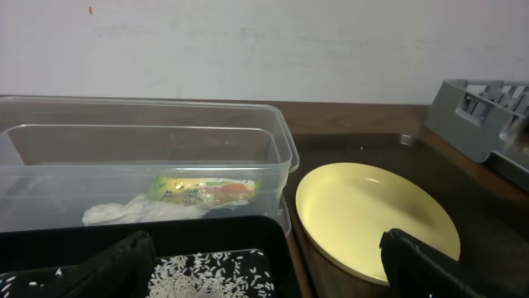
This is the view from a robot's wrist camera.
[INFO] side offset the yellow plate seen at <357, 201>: Right 12 cm
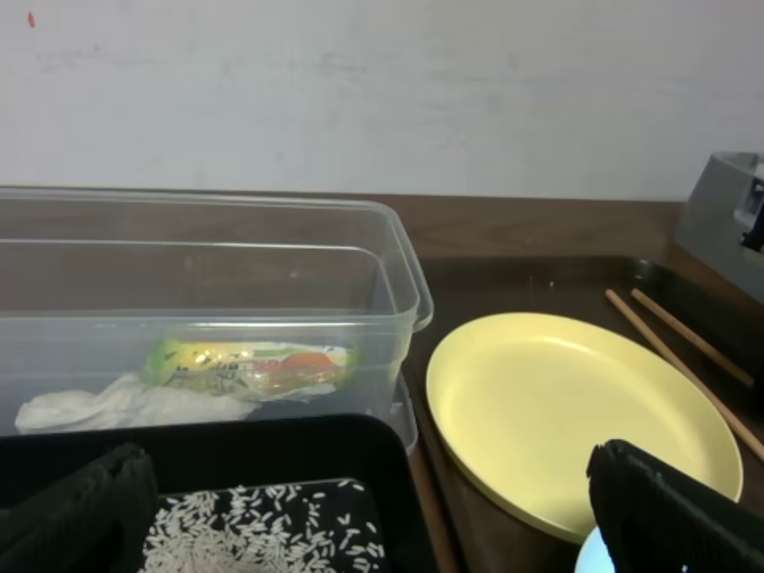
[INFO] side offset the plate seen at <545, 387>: Right 12 cm
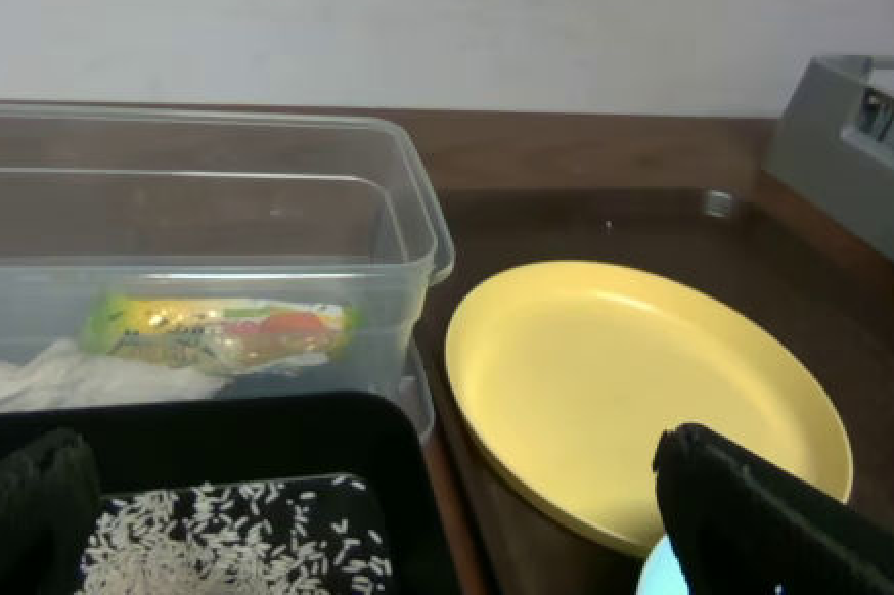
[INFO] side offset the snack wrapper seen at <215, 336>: Left 7 cm
